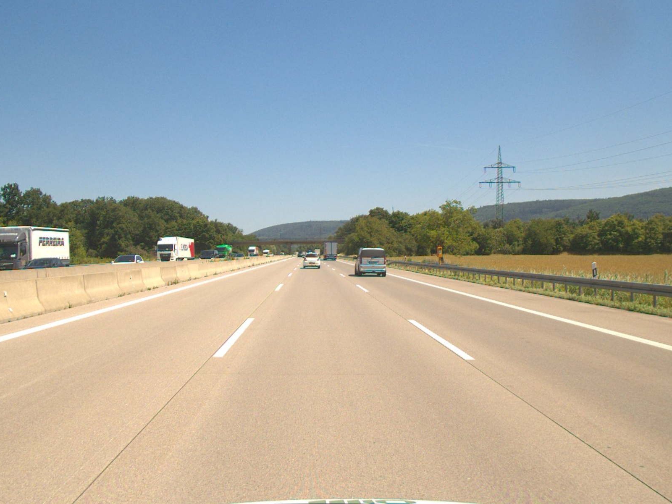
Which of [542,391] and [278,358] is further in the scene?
[278,358]

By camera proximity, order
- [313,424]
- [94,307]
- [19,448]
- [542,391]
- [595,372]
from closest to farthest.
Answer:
[19,448] → [313,424] → [542,391] → [595,372] → [94,307]

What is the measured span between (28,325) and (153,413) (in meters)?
8.71

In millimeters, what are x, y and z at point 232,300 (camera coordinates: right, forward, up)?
(-3301, 21460, -1461)

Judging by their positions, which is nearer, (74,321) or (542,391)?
(542,391)

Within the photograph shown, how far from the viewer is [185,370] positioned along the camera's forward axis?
28.6 ft

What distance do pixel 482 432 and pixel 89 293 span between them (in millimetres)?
16793

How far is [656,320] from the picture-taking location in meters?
16.2

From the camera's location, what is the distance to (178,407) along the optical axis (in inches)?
263

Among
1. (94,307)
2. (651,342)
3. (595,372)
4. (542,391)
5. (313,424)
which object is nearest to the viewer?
(313,424)

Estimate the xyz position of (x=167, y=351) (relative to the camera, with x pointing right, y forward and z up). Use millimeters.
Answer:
(-2576, 10319, -1451)

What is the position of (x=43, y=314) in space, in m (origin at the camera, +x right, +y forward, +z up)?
(-7.10, 16.38, -1.45)

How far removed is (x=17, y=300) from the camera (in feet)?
50.3

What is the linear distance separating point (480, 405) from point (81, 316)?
38.2ft

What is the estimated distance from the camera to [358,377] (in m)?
8.37

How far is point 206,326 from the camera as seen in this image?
553 inches

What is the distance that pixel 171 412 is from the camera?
6.48 metres

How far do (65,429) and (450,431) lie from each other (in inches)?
131

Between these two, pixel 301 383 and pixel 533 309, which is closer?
pixel 301 383

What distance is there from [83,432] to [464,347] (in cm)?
688

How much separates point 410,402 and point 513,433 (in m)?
1.45

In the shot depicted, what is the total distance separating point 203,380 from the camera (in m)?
8.10

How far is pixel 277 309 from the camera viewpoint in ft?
59.3
